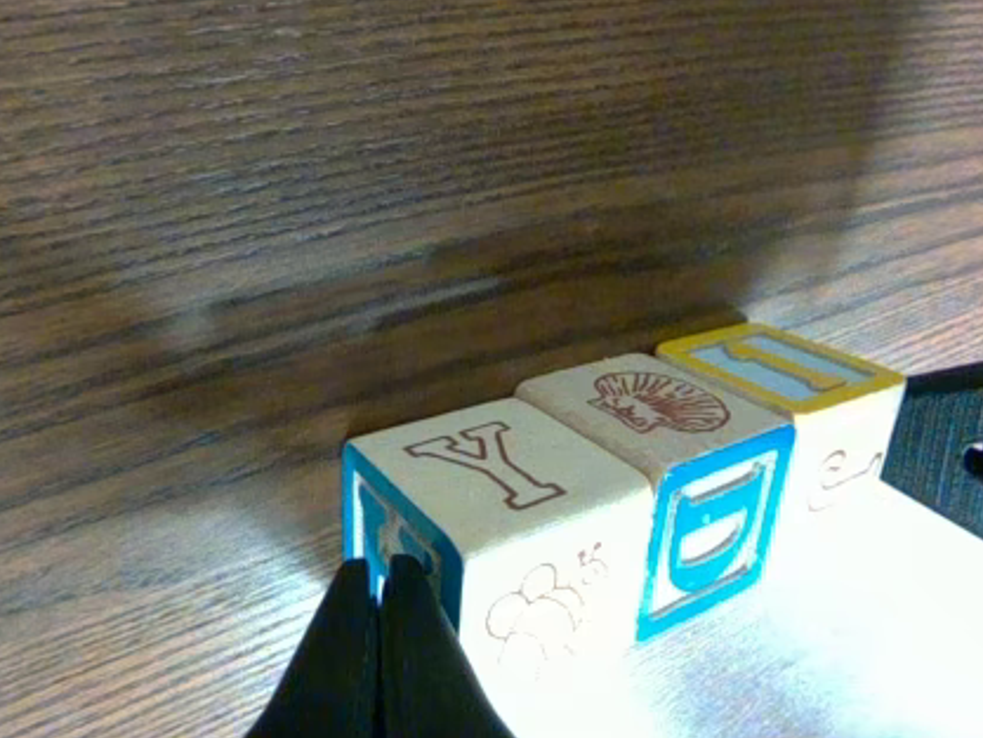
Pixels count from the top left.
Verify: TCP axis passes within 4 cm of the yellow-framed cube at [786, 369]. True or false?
False.
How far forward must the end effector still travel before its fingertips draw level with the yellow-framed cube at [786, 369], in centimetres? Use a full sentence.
The forward distance from the fingertips along the gripper's pointing direction to the yellow-framed cube at [786, 369] is 4.1 cm.
